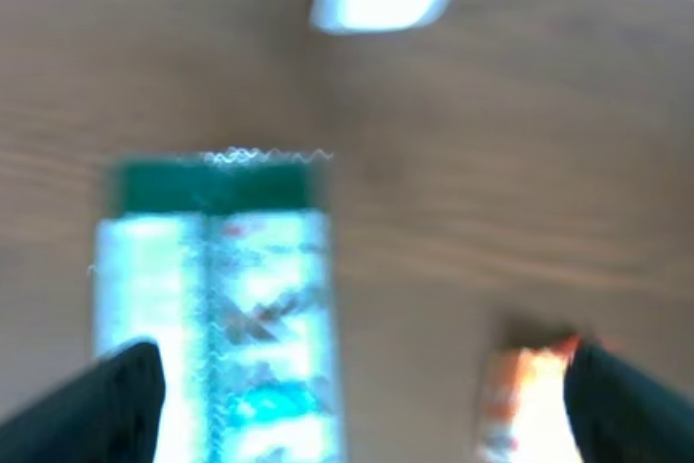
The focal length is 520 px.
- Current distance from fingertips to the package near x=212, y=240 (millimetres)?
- ~275 mm
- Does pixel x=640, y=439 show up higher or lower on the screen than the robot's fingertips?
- lower
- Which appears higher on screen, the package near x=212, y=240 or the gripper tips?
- the package near x=212, y=240
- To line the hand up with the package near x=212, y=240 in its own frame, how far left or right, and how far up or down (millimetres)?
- 99 mm to the left, 117 mm down
